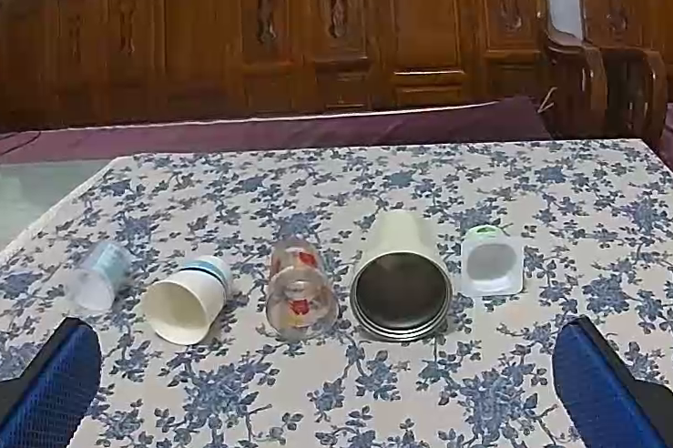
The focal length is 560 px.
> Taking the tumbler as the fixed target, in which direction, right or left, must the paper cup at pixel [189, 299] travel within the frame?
right
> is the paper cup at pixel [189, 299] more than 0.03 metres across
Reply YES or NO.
YES
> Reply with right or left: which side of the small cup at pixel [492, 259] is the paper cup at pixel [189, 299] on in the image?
left
